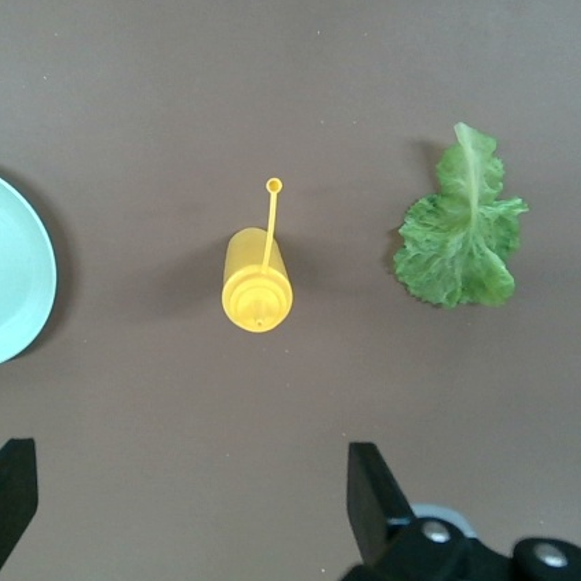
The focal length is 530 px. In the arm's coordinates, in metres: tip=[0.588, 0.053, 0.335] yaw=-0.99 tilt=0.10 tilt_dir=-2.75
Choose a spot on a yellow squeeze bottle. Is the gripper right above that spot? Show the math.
Yellow squeeze bottle: at (258, 292)
Where the gripper would land: (221, 261)
Offset right in the image ≈ 0.026 m
Offset up in the image ≈ 0.000 m
Image right, in the arm's axes = (cos(yaw), sin(yaw)) = (cos(-0.99), sin(-0.99)) = (0.549, -0.836)
Image up, in the arm's axes = (-sin(yaw), cos(yaw)) = (0.836, 0.549)
Move = offset right · image right + offset up · image up = 0.026 · (0.549, -0.836) + 0.000 · (0.836, 0.549) = (0.014, -0.022) m
Target = tip + move = (0.588, 0.053) + (0.014, -0.022) = (0.602, 0.031) m
Length of the move = √(0.014² + (-0.022)²) = 0.026 m
Lined up (within 0.02 m)? 0.026 ≥ 0.02, so no
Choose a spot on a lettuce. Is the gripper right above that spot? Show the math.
Lettuce: at (458, 232)
Where the gripper would land: (221, 261)
Offset right in the image ≈ 0.208 m
Offset up in the image ≈ 0.016 m
Image right, in the arm's axes = (cos(yaw), sin(yaw)) = (cos(-0.99), sin(-0.99)) = (0.549, -0.836)
Image up, in the arm's axes = (-sin(yaw), cos(yaw)) = (0.836, 0.549)
Move = offset right · image right + offset up · image up = 0.208 · (0.549, -0.836) + 0.016 · (0.836, 0.549) = (0.128, -0.165) m
Target = tip + move = (0.588, 0.053) + (0.128, -0.165) = (0.716, -0.112) m
Length of the move = √(0.128² + (-0.165)²) = 0.209 m
Lined up (within 0.02 m)? 0.209 ≥ 0.02, so no
